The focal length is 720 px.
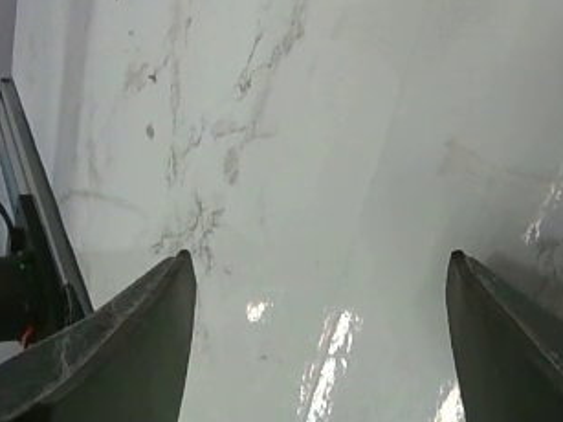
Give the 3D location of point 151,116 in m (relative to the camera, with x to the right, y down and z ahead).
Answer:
(-0.060, -0.044, 0.337)

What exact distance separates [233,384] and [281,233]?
0.218 feet

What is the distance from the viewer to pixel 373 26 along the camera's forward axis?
7.05 inches

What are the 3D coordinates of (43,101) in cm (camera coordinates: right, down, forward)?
(-18.6, -8.6, 57.1)

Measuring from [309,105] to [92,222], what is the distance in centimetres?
25.7

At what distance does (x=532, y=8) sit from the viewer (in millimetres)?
133

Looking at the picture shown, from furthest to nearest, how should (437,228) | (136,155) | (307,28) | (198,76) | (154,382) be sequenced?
(136,155), (198,76), (307,28), (437,228), (154,382)

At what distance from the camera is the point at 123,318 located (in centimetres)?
11.1

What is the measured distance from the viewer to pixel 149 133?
337 mm

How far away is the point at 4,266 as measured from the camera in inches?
20.72

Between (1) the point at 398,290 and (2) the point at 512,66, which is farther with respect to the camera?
(1) the point at 398,290

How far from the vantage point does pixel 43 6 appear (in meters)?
0.567

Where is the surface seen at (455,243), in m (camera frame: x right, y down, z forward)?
(0.038, 0.007, 0.155)

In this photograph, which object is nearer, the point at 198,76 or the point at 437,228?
the point at 437,228

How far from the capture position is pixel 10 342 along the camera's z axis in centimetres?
58.3

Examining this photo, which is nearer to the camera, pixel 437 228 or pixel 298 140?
pixel 437 228

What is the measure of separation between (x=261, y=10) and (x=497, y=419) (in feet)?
0.536

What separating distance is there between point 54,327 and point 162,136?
228 mm

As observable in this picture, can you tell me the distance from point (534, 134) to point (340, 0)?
0.261 ft

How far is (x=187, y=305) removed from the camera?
5.81 inches

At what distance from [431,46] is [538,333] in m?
0.082

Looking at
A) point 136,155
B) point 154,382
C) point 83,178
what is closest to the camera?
point 154,382

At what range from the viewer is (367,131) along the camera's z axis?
183 mm
